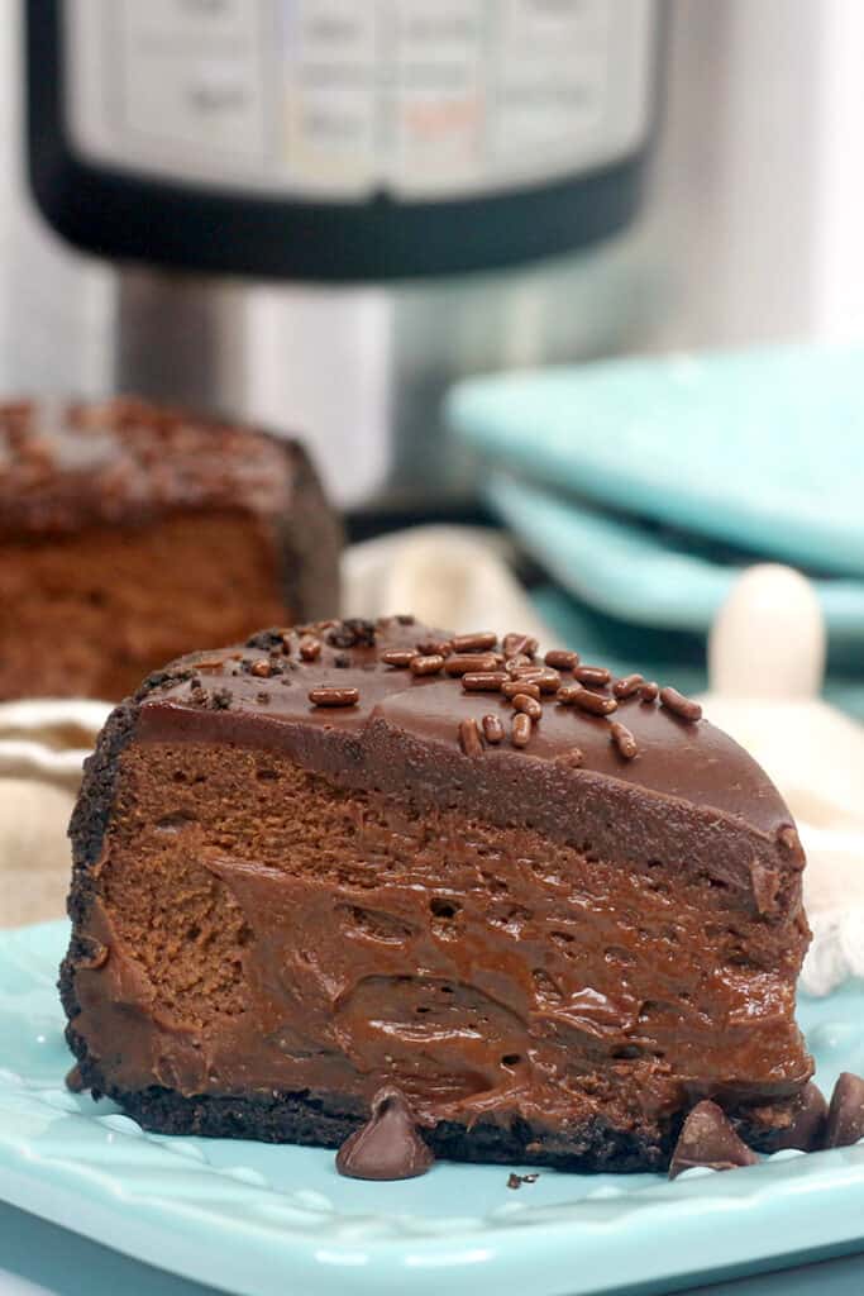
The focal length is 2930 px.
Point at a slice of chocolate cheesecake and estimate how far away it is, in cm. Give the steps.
Position in the image: (434, 903)
Opposite edges: (76, 856), (802, 949)
Apparent size = √((802 − 76)² + (949 − 856)²) = 732 px
True size ≈ 8.3 cm
Depth = focal length × true size / apparent size = 2930 × 8.3 / 732 = 33.2 cm
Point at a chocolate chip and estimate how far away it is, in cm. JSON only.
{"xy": [386, 1142], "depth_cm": 32.0}
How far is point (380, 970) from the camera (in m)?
0.335
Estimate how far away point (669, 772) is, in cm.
32.6
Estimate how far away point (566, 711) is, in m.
0.334
